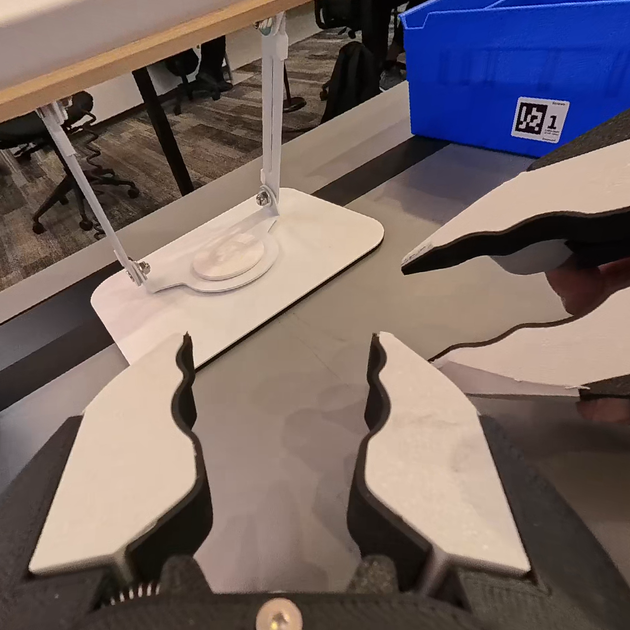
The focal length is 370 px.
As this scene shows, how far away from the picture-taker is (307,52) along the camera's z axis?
4391 millimetres

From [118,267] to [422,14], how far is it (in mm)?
371

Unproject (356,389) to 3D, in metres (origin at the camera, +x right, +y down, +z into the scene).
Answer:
(0.022, 0.046, 0.212)

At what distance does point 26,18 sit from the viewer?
0.150 m

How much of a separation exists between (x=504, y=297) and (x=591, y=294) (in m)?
0.069

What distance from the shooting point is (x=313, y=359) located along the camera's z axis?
9.21 inches

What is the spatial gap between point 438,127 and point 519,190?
0.998 ft

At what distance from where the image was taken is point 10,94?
0.161 m

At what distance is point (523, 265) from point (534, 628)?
166mm

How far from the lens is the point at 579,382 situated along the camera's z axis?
0.398 ft

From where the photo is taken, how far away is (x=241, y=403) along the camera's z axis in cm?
21.5

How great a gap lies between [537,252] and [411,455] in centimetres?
13.7

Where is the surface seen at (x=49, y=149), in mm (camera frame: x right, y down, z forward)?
(-2554, -1517, 3569)

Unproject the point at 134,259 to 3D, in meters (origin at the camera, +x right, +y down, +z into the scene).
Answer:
(-0.182, -0.050, 0.364)

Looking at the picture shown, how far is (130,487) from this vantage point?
2.51 inches

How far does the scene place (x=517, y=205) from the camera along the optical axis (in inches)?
6.09

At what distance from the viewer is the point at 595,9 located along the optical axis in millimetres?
287
